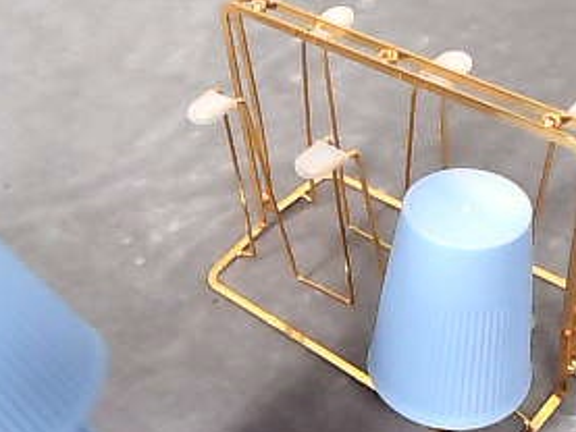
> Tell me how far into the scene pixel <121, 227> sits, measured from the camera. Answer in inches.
~25.9 in
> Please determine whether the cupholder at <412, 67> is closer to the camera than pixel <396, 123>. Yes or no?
yes
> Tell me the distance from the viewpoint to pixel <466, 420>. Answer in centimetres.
~42.8 cm
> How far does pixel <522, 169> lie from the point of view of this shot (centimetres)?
~64.0 cm
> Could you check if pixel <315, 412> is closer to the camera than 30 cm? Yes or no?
no
